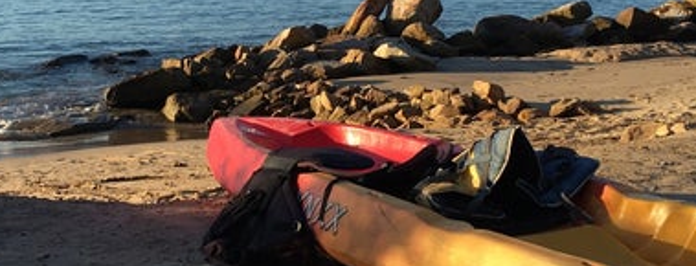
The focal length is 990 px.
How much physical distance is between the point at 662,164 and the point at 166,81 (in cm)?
792

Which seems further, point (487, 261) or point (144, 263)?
point (144, 263)

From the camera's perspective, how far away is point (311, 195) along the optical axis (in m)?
5.61

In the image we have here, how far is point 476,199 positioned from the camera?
548cm

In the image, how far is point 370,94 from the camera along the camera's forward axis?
1260 cm

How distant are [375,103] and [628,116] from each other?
2.93 m

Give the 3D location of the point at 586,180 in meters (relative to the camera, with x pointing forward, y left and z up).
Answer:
(5.69, -1.31, -0.27)

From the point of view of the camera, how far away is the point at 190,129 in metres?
12.5

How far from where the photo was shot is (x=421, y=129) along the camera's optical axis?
1079 centimetres

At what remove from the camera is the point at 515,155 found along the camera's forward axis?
18.3 ft

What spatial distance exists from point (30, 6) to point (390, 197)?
95.3 ft

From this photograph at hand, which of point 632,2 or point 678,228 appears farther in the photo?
point 632,2

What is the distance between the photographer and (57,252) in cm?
580

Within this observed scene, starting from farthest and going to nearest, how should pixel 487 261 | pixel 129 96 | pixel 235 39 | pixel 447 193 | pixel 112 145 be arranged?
pixel 235 39 → pixel 129 96 → pixel 112 145 → pixel 447 193 → pixel 487 261

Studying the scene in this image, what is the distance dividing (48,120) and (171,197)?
223 inches

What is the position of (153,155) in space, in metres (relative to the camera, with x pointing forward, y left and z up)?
(9.92, 1.97, -0.22)

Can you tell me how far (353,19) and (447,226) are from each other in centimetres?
1585

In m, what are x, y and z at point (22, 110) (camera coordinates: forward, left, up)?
(13.77, 4.63, 0.32)

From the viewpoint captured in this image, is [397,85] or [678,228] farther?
[397,85]

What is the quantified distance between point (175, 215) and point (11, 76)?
1195 centimetres

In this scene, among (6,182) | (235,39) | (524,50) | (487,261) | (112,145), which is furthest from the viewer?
(235,39)

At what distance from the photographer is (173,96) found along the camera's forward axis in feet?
43.7

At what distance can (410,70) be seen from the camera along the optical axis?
51.0 ft
